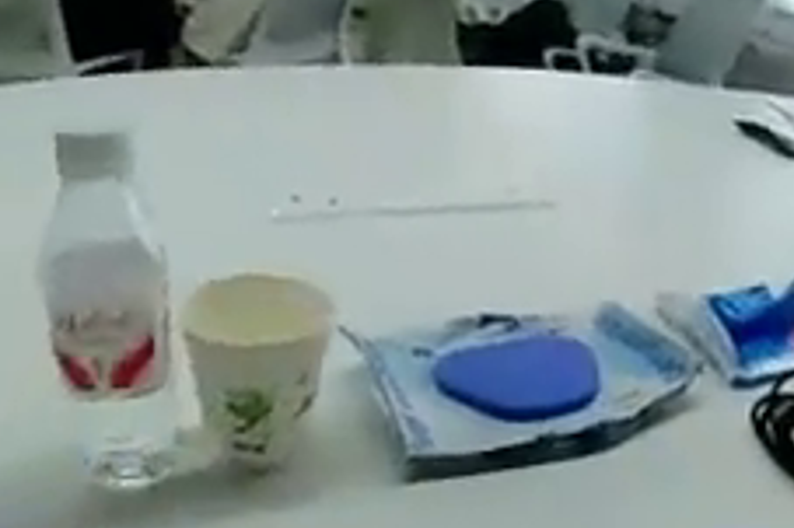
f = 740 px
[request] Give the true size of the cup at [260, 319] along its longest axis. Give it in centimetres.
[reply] Roughly 9.7 cm.
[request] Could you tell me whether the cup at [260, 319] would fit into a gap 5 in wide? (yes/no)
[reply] yes
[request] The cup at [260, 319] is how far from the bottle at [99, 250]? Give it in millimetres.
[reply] 99 mm or so.
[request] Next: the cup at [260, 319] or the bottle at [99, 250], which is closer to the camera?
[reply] The bottle is the nearer one.
